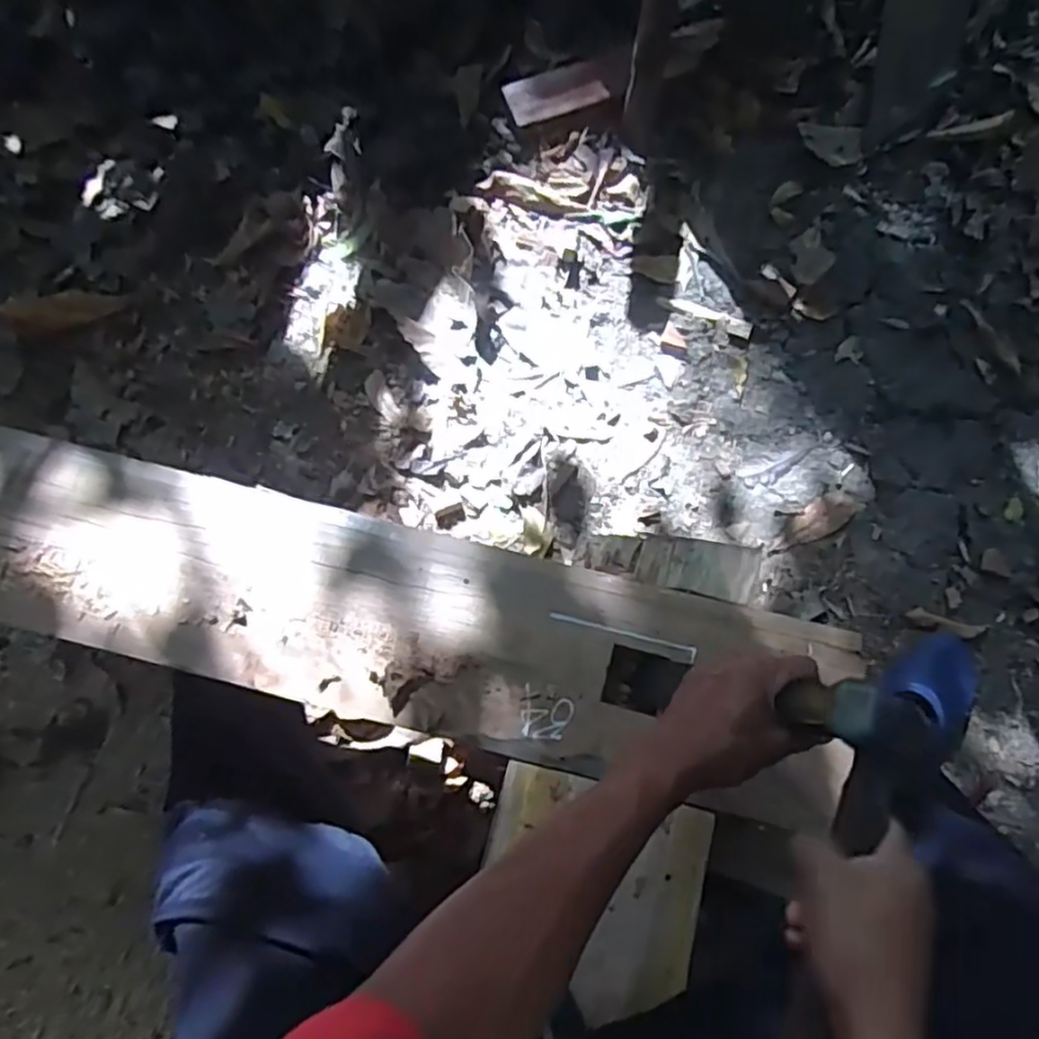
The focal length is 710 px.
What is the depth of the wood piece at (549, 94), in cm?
129.8
